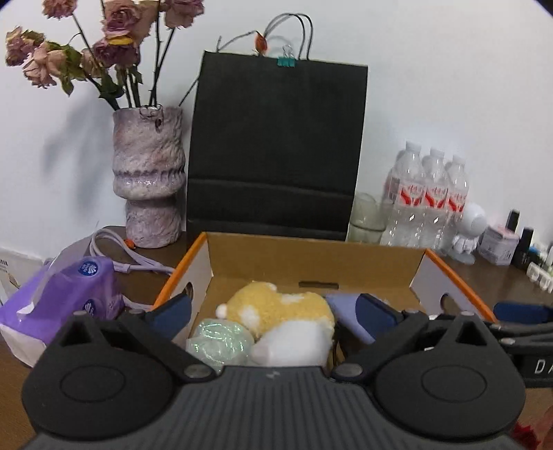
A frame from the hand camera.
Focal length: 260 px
Q: Compare the spot at (391, 51) with the spot at (206, 79): which one is closer to the camera?
(1) the spot at (391, 51)
(2) the spot at (206, 79)
A: 2
Q: closer one? the spot at (143, 205) / the spot at (118, 421)
(1) the spot at (143, 205)
(2) the spot at (118, 421)
A: 2
Q: distance from camera to the spot at (391, 125)?
(1) 0.29 metres
(2) 0.68 metres
(3) 0.45 metres
(4) 1.02 metres
A: 3
Q: The spot at (400, 177): less than 0.3 metres from camera?
(1) Yes
(2) No
A: 2
